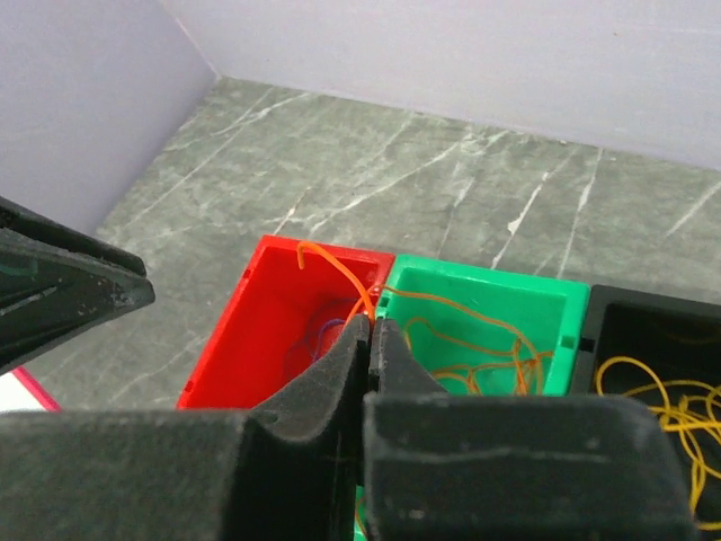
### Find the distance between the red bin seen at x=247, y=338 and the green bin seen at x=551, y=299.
22.3 centimetres

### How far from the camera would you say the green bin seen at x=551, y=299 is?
26.4 centimetres

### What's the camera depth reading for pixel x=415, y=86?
46.6 centimetres

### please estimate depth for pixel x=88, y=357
53.4 centimetres

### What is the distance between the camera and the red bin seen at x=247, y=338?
37.5 centimetres

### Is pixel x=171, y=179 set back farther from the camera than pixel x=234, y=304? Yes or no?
yes

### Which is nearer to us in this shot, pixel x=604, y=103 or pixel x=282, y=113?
pixel x=604, y=103

